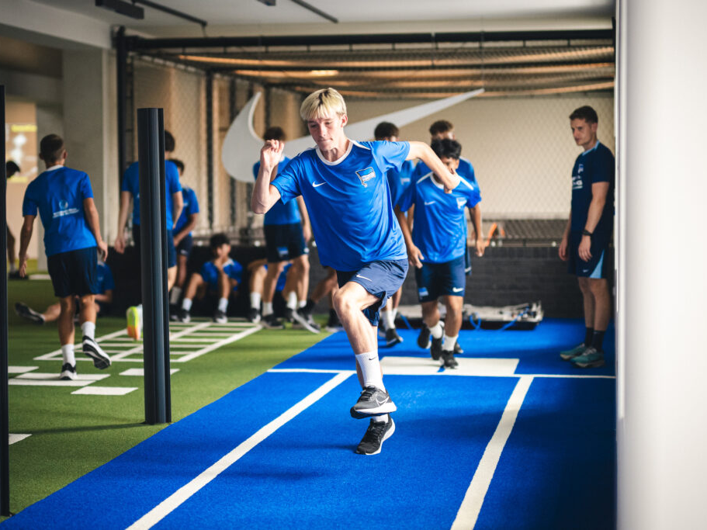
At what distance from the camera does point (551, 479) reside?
4.01m

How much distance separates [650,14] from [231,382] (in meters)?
5.06

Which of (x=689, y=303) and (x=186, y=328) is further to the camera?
(x=186, y=328)

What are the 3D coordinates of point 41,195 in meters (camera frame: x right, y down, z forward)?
(-2.14, -0.47, 6.28)

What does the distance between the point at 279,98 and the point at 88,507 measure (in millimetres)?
13469

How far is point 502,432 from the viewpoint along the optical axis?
15.9 ft

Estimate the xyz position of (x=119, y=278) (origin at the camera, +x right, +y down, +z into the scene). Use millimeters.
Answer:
(-2724, 162, 10671)

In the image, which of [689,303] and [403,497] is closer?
[689,303]

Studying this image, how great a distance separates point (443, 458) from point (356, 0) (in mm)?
6585

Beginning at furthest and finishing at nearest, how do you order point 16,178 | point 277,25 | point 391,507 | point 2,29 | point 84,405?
point 16,178 > point 277,25 > point 2,29 > point 84,405 > point 391,507

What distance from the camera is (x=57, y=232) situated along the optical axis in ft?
20.8

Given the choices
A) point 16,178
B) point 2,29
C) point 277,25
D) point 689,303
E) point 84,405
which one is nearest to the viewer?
point 689,303

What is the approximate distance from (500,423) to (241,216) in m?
10.1

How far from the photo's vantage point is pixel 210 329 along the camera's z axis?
9.40 meters

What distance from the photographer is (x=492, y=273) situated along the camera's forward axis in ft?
33.8

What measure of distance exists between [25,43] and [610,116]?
34.1 ft

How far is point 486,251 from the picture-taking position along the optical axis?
10.3m

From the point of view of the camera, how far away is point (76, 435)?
485cm

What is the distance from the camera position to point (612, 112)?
17137mm

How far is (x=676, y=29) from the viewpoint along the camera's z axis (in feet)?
5.79

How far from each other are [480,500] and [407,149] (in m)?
1.75

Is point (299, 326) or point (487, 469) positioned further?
point (299, 326)

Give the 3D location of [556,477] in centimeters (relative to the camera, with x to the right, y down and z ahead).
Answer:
(88, 93, 404)
